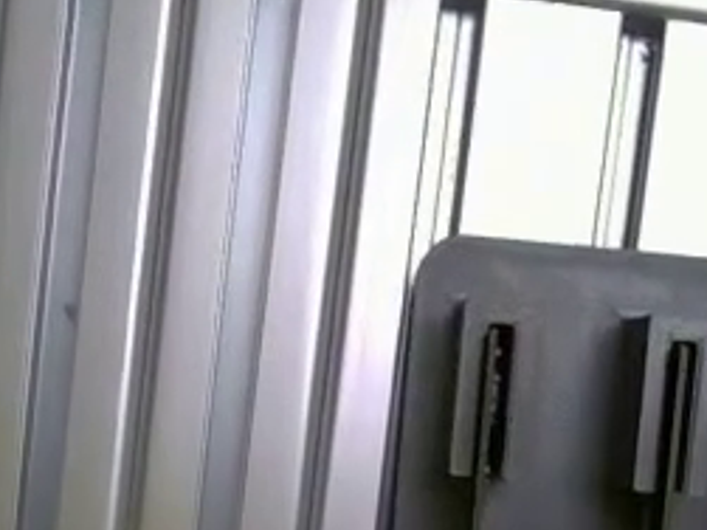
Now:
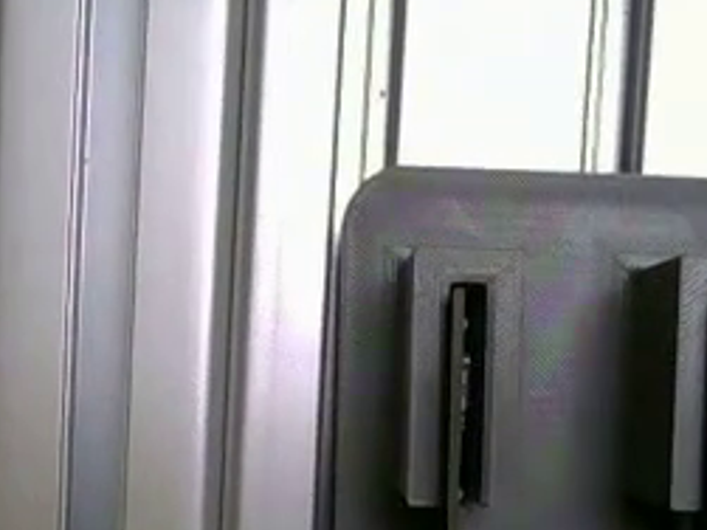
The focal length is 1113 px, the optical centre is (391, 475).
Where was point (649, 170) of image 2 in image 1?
[641, 245]
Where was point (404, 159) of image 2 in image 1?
[464, 227]
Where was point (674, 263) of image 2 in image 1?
[647, 318]
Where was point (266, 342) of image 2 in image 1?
[355, 355]
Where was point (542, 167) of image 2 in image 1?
[562, 241]
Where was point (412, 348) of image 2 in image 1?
[460, 366]
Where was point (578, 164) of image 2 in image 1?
[590, 239]
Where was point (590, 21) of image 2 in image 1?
[605, 135]
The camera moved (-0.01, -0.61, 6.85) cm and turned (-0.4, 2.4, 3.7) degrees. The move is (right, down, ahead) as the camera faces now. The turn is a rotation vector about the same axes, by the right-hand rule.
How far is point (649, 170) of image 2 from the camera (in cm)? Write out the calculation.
In image 1: (641, 245)
Lens distortion: small
Corrected for the turn = (641, 245) rotated by (0.4, -2.4, -3.7) degrees = (577, 225)
Shift in x = 577 − 649 = -72 px
Pixels from centre = 577 − 391 = 186 px
Depth = (focal length × move right − pixels from centre × move ahead) / shift = (1113 × (-0.01) − 186 × 6.85) / (-72) = (-11.13 − 1274.1) / (-72) = -1285.23 / (-72) = 17.9 cm
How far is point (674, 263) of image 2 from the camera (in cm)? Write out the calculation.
In image 1: (647, 318)
Lens distortion: small
Corrected for the turn = (647, 318) rotated by (0.4, -2.4, -3.7) degrees = (588, 297)
Shift in x = 588 − 674 = -86 px
Pixels from centre = 588 − 391 = 197 px
Depth = (focal length × move right − pixels from centre × move ahead) / shift = (1113 × (-0.01) − 197 × 6.85) / (-86) = (-11.13 − 1349.45) / (-86) = -1360.58 / (-86) = 15.8 cm
